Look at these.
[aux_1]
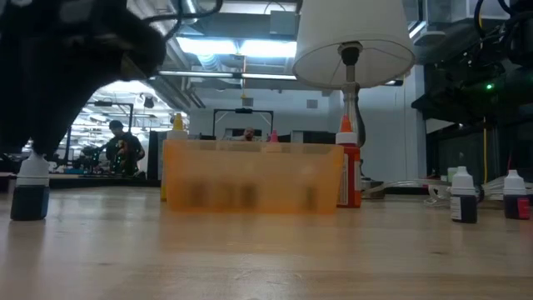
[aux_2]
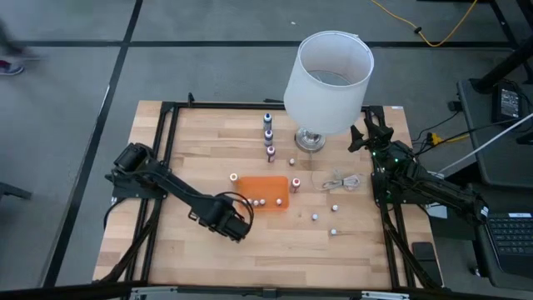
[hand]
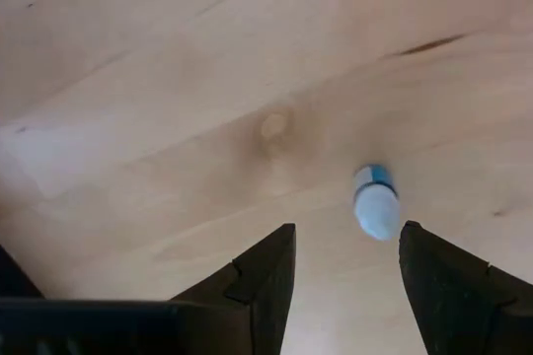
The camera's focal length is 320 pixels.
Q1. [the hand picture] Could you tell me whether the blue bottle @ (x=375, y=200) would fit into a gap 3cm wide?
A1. Yes.

